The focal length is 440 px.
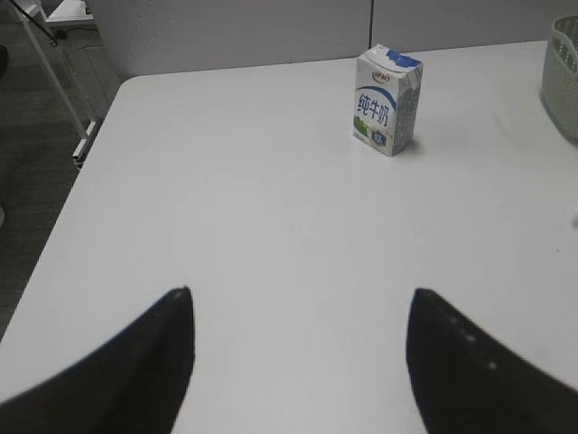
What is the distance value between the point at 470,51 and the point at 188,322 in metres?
0.719

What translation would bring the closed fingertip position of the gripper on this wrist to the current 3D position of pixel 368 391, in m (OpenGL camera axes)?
(0.057, -0.110, -0.220)

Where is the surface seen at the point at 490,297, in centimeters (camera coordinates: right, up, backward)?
(17.5, -8.1, -39.2)

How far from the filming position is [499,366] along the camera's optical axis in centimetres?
8.0

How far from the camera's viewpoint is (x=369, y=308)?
0.389 meters

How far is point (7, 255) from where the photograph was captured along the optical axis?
1.354 m

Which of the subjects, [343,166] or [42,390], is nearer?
[42,390]

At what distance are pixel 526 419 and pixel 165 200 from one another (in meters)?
0.461

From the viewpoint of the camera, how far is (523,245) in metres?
0.430

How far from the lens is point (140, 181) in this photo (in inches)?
20.15

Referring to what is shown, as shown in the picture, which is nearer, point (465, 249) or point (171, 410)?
point (171, 410)

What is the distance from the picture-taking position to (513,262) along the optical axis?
16.42 inches

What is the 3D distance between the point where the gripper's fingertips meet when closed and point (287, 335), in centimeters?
26.6

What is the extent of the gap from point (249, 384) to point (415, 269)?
182 millimetres

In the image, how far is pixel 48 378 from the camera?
354 millimetres

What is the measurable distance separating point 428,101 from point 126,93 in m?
0.427

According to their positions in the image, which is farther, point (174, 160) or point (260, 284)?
point (174, 160)

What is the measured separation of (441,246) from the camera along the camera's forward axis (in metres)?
0.433

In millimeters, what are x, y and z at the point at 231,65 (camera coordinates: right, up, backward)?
(-94, 216, -691)

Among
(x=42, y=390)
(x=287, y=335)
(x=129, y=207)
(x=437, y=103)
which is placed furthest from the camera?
(x=437, y=103)

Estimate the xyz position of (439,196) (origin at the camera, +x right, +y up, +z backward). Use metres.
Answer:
(0.160, 0.009, -0.482)

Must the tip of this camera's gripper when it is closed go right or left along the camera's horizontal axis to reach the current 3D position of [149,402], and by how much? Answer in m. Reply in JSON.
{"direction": "left", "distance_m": 0.031}

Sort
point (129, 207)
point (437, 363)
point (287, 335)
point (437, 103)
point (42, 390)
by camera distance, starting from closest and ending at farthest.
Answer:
point (42, 390), point (437, 363), point (287, 335), point (129, 207), point (437, 103)

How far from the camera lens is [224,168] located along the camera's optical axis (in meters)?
0.525

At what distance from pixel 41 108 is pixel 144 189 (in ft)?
5.601

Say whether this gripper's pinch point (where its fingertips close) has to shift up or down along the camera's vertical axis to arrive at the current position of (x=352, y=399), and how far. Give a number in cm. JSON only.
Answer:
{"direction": "down", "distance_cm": 11.4}

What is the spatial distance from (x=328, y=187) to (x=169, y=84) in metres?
0.315
